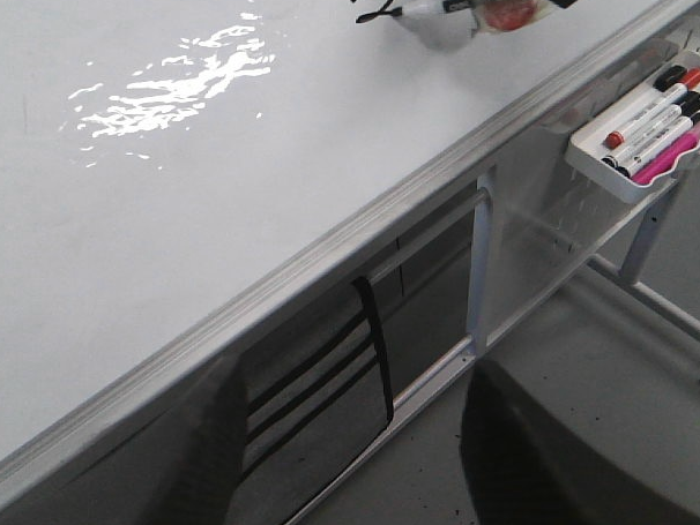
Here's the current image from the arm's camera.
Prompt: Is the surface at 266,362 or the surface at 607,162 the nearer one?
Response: The surface at 266,362

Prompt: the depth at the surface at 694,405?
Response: About 106.5 cm

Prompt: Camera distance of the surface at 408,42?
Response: About 32.4 cm

